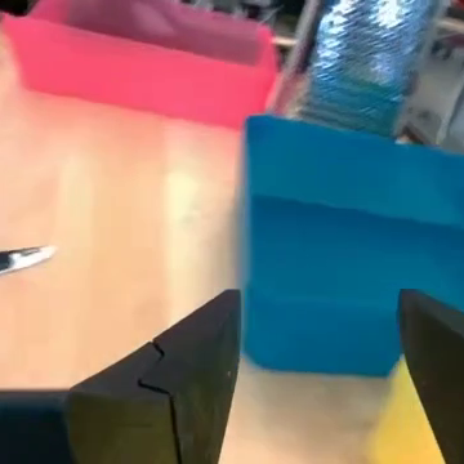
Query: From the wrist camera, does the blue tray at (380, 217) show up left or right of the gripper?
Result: right
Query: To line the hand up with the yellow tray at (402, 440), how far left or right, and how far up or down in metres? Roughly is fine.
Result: 0.05 metres right and 0.10 metres down
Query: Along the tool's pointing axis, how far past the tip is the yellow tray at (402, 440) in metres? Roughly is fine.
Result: 0.05 metres
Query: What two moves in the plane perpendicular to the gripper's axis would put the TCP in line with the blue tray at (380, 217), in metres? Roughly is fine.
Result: 0.08 metres right and 0.06 metres down
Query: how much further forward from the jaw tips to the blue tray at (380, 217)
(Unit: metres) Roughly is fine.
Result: 0.26 metres
